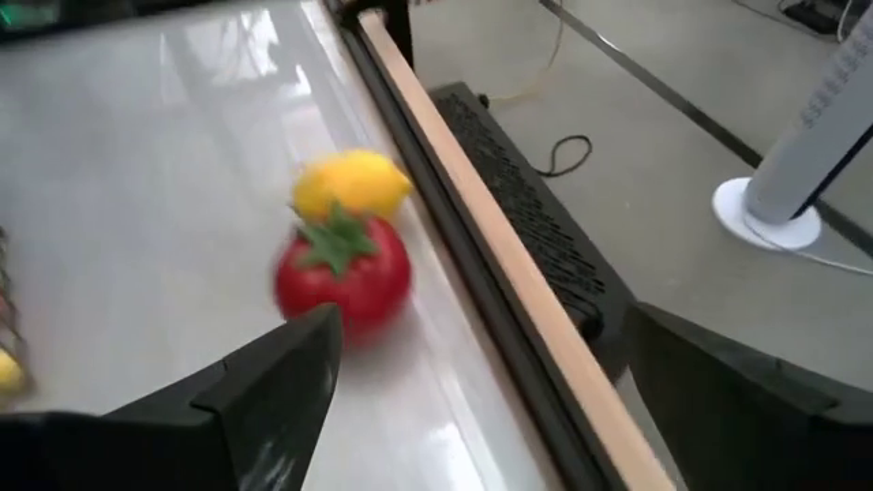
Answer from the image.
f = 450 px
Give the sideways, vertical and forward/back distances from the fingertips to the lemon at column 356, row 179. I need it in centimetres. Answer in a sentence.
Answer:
The fingertips need to go 6.1 cm left, 0.2 cm up and 16.1 cm forward.
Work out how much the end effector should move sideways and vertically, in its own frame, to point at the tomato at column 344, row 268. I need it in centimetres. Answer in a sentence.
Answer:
To center the tomato at column 344, row 268 on the tool axis, the gripper moves 5.5 cm left and 2.4 cm down.
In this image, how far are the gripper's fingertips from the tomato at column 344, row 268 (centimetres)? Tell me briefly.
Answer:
About 10.8 cm from the tomato at column 344, row 268.
